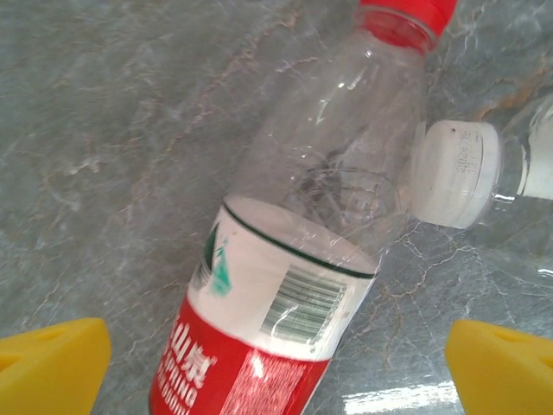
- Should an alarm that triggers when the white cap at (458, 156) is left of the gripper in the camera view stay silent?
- Yes.
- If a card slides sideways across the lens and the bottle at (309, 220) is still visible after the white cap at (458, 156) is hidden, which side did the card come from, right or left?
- Right.
